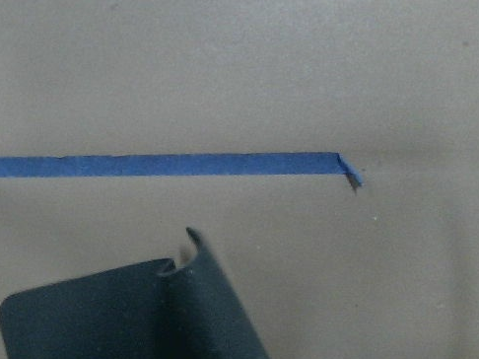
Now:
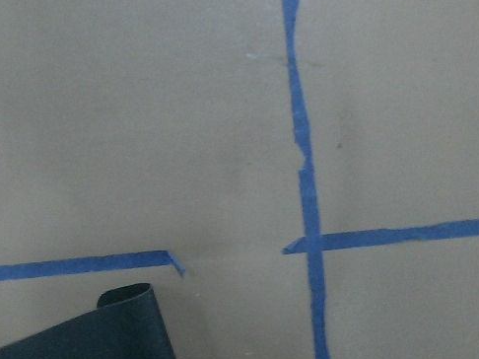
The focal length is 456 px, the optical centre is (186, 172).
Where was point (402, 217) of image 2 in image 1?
out of view
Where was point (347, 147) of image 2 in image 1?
out of view
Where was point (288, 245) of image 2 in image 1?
out of view
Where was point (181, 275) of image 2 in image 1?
[357, 189]
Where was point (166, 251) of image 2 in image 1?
[337, 155]
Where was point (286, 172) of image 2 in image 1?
out of view
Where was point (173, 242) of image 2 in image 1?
[348, 141]
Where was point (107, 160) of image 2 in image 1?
[266, 20]
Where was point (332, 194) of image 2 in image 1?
out of view
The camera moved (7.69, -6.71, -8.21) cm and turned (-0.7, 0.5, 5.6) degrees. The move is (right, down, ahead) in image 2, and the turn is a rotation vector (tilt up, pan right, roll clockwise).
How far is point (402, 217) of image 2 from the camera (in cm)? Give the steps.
In image 1: out of view, so can't triangulate
Estimated depth ~ 27.5 cm
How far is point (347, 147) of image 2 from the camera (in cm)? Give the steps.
In image 1: out of view, so can't triangulate
Estimated depth ~ 27.6 cm
